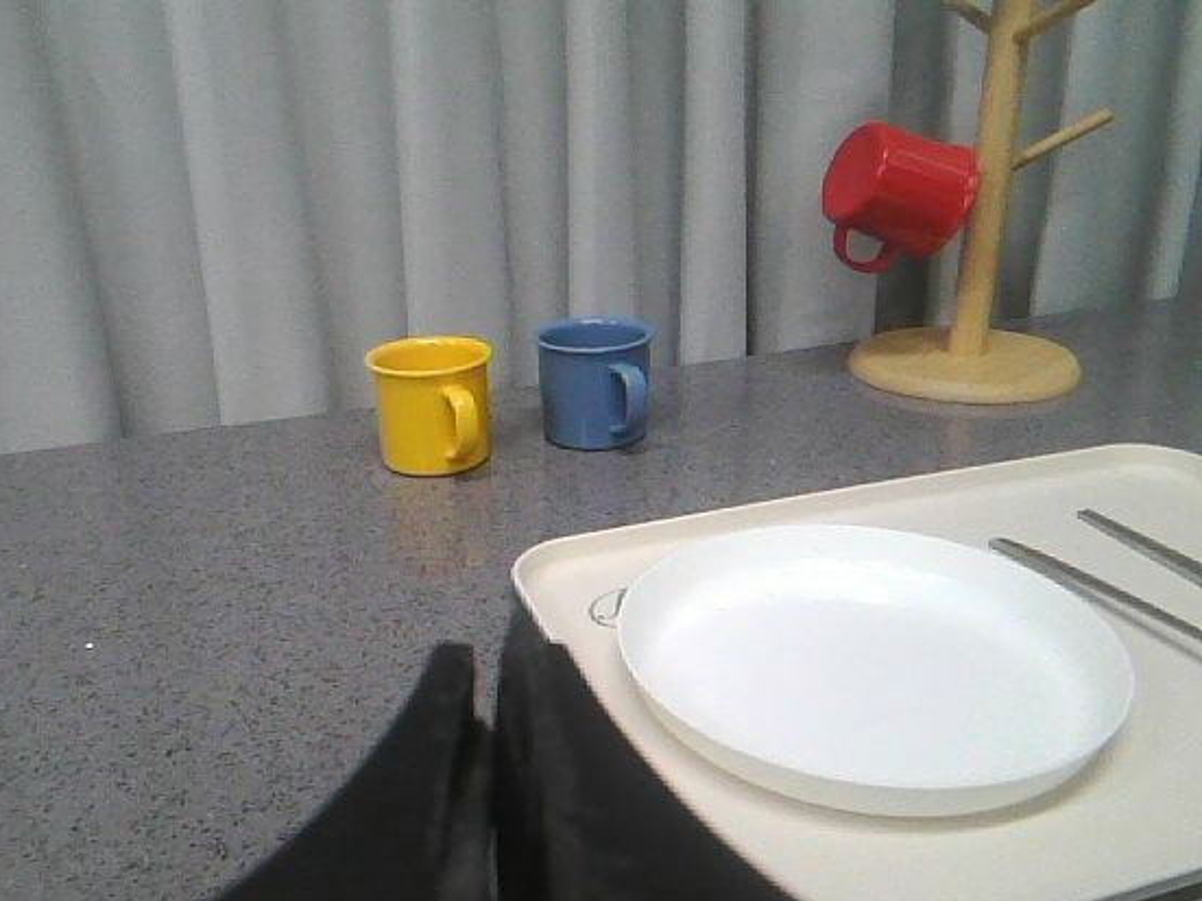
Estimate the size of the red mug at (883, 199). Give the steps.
Physical size ≈ 9.3 cm
Endpoints: (825, 183), (964, 223)
Size in the image = √((964 − 825)² + (223 − 183)²) = 145 px
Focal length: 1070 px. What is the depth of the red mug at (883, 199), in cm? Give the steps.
Depth = focal length × physical size ÷ size in the image = 1070 × 9.3 ÷ 145 = 68.6 cm
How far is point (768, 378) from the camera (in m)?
0.78
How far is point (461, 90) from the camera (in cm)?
72.0
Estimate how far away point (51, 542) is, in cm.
58.4
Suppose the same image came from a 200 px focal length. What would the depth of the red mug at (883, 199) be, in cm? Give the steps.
Depth = focal length × physical size ÷ size in the image = 200 × 9.3 ÷ 145 = 12.8 cm
